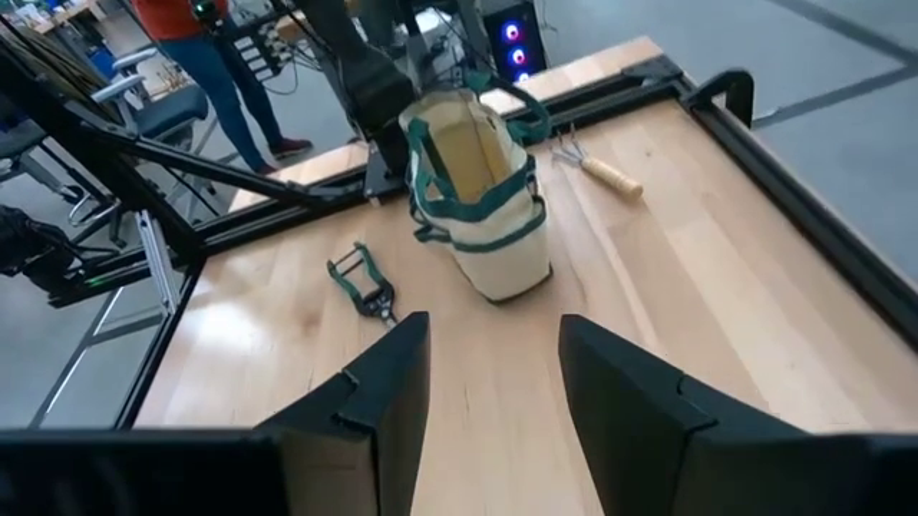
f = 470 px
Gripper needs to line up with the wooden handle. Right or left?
Right

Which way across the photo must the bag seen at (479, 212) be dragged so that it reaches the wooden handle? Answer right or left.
Right

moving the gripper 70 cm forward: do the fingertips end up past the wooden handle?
Yes

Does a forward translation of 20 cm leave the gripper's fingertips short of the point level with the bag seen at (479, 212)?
Yes

